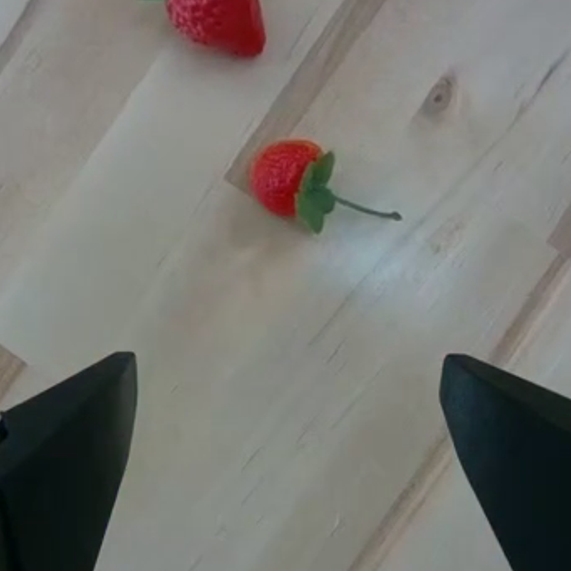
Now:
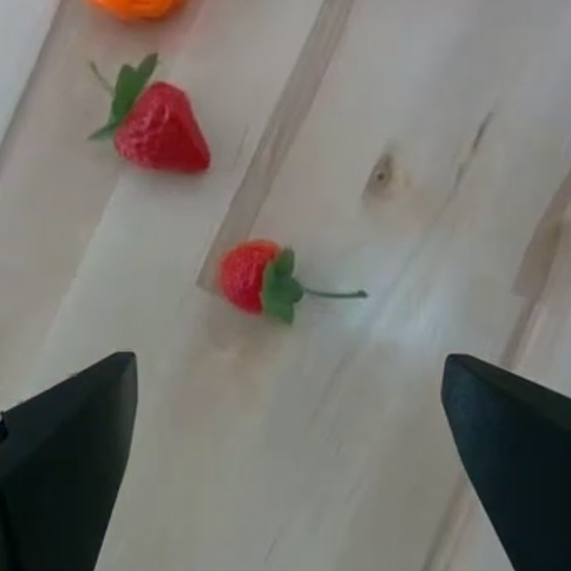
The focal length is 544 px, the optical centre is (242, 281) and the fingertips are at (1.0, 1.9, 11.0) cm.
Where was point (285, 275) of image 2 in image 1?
[321, 182]
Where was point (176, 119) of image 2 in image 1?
out of view
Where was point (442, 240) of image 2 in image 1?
[489, 175]
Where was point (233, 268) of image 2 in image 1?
[270, 165]
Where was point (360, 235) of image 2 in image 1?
[405, 155]
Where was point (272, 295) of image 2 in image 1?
[307, 198]
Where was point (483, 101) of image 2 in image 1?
[561, 37]
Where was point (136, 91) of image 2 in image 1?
out of view
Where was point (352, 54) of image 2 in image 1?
out of view
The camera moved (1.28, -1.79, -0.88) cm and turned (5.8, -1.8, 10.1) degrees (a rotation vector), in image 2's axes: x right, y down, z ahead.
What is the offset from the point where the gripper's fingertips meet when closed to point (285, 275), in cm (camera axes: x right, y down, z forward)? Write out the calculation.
Same point in image 1: (321, 182)
Lens distortion: small
Corrected for the turn = (321, 182) rotated by (-5.8, 1.8, -10.1) degrees = (324, 224)
Disparity in y = 224 - 275 = -51 px
Pixels from centre = 224 - 281 = -57 px
Depth = (focal length * move down - pixels from centre * move ahead) / disparity = (544 * (-1.79) - (-57) * (-0.88)) / (-51) = (-973.76 - 50.16) / (-51) = -1023.92 / (-51) = 20.1 cm
Right of the camera = (x - centre x) * depth / focal length = (285 - 242) * 20.1 / 544 = 1.6 cm
Down from the camera = (y - centre y) * depth / focal length = (275 - 281) * 20.1 / 544 = -0.2 cm
From the fingertips = (right, down, depth) - fingertips = (1.6, -0.2, 20.1) - (1.0, 1.9, 11.0) = (0.6, -2.1, 9.1) cm
Is that point where the fingertips would close? no
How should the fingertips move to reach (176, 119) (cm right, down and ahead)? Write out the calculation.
Same point in image 1: out of view, so can't triangulate
Depth by eye ≈ 18.6 cm
Right of the camera = (x - centre x) * depth / focal length = (176 - 242) * 18.6 / 544 = -2.3 cm
Down from the camera = (y - centre y) * depth / focal length = (119 - 281) * 18.6 / 544 = -5.5 cm
From the fingertips = (right, down, depth) - fingertips = (-2.3, -5.5, 18.6) - (1.0, 1.9, 11.0) = (-3.3, -7.4, 7.6) cm
Is that point where the fingertips would close? no
